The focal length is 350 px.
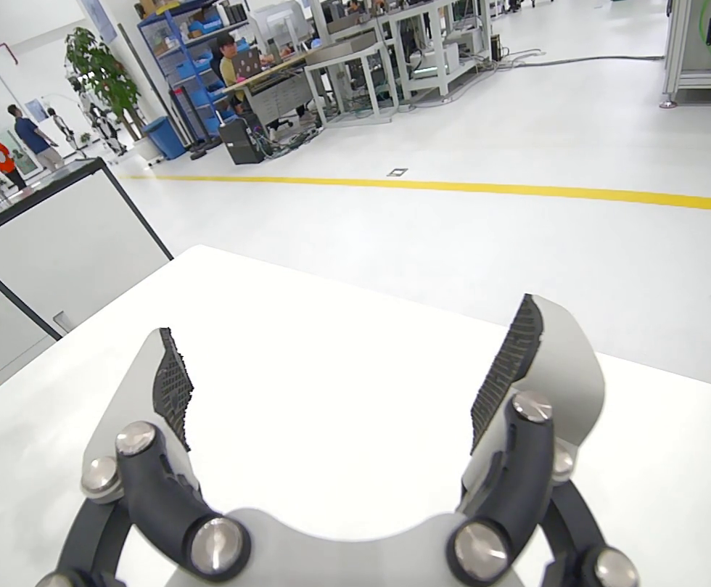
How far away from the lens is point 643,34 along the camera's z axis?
11.312ft

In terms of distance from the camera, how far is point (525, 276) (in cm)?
134.8

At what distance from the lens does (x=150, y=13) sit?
4.085 m

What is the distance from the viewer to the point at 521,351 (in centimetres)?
9.4

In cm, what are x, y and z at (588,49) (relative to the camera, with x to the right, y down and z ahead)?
(237.7, -251.1, 344.6)

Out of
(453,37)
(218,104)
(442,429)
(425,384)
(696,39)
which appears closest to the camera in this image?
(442,429)

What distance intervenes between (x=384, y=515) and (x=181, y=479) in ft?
0.836

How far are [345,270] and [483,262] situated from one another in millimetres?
642

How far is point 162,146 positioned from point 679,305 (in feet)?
18.285

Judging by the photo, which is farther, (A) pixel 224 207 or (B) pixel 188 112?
(B) pixel 188 112

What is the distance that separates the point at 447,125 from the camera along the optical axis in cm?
284.4

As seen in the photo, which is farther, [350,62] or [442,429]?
[350,62]

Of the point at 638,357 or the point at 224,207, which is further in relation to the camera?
the point at 224,207

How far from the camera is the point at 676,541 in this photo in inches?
8.05

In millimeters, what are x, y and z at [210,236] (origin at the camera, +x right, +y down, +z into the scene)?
(-1054, -405, 2511)

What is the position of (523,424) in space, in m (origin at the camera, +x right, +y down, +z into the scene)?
(0.038, 0.030, 0.076)

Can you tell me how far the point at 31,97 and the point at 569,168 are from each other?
718.9 cm

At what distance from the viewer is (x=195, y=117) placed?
449.7 centimetres

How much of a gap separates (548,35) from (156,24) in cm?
484.3

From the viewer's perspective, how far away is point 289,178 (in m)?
2.943

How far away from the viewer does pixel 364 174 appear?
2.549 meters

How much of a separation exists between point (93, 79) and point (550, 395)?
6187 millimetres

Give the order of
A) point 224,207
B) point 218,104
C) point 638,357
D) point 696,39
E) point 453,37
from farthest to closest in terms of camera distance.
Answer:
point 218,104 > point 453,37 > point 224,207 > point 696,39 > point 638,357
